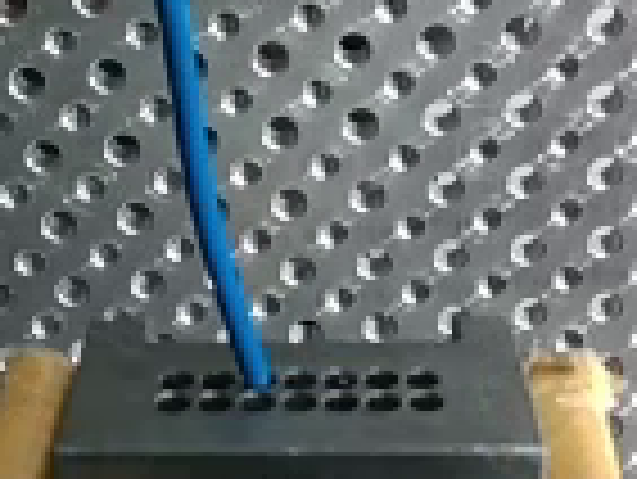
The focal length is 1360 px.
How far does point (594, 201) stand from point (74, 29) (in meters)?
0.136

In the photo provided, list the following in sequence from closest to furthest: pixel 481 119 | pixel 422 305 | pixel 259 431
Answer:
pixel 259 431 → pixel 481 119 → pixel 422 305

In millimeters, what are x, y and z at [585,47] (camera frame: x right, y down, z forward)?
(63, -46, 325)

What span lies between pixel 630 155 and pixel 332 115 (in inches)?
2.95

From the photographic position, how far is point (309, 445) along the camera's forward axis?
11.1 centimetres

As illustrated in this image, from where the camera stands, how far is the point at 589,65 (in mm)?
327

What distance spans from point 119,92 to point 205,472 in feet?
0.749

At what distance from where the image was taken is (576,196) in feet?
1.131

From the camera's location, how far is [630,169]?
0.340m

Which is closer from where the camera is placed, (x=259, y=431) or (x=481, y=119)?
(x=259, y=431)

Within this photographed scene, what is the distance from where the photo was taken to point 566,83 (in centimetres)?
33.0

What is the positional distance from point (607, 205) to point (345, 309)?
73mm

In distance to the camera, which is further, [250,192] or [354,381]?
[250,192]

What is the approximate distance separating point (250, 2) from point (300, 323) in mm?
92

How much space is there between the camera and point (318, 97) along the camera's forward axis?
334 mm

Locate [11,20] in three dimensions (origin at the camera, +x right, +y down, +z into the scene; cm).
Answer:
(-7.3, -5.2, 32.1)

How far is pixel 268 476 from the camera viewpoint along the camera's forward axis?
112 millimetres

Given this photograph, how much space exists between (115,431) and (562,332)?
0.264 m

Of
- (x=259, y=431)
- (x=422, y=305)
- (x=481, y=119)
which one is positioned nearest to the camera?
(x=259, y=431)

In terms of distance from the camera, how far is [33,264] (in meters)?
0.356

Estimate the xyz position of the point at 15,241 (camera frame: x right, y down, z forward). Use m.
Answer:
(-0.078, 0.001, 0.349)

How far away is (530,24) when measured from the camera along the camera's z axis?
32.8cm
